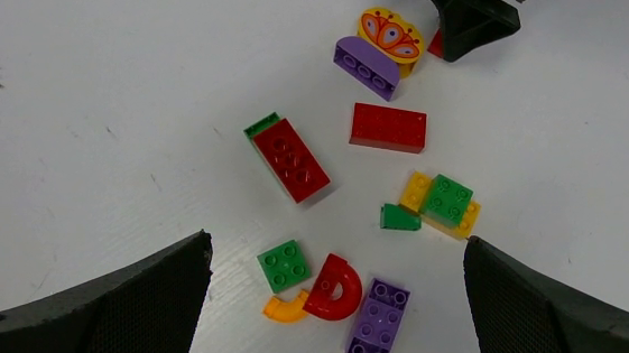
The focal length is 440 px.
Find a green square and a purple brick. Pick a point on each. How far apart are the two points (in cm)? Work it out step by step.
Green square: at (283, 263), depth ~ 33.8 cm
Purple brick: at (368, 64), depth ~ 37.3 cm
Difference across the image ~ 17.7 cm
Depth difference = 37.3 - 33.8 = 3.5 cm
Total distance = sqrt(difference across the image**2 + depth difference**2) = sqrt(17.7**2 + 3.5**2) = 18.0 cm
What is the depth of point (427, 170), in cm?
39.1
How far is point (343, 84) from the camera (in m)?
0.398
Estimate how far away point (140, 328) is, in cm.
10.2
